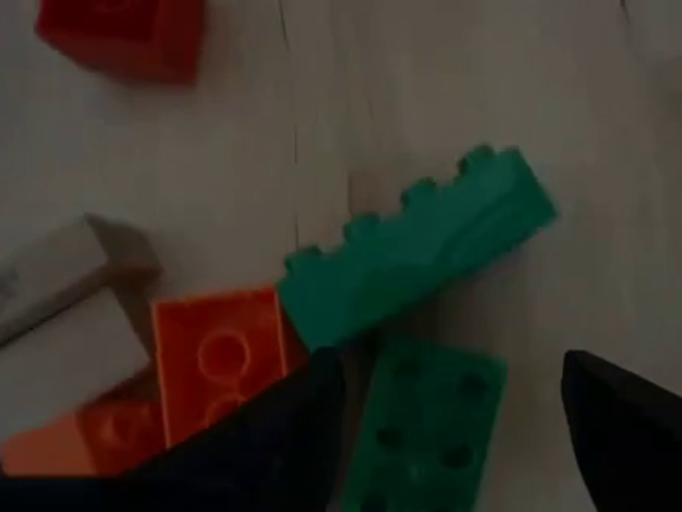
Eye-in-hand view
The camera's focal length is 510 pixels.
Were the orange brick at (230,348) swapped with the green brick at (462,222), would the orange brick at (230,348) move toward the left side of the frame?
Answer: no
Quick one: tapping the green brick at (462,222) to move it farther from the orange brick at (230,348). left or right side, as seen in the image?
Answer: left
